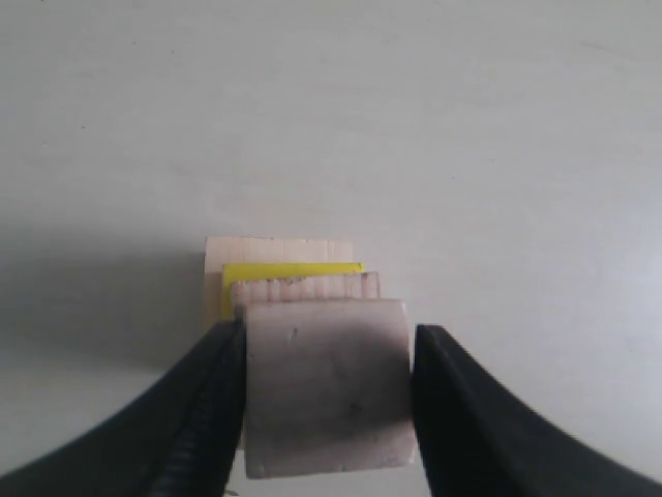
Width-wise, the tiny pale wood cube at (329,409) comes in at 2.8 centimeters.
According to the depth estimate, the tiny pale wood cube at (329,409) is 12.0 centimeters from the camera.
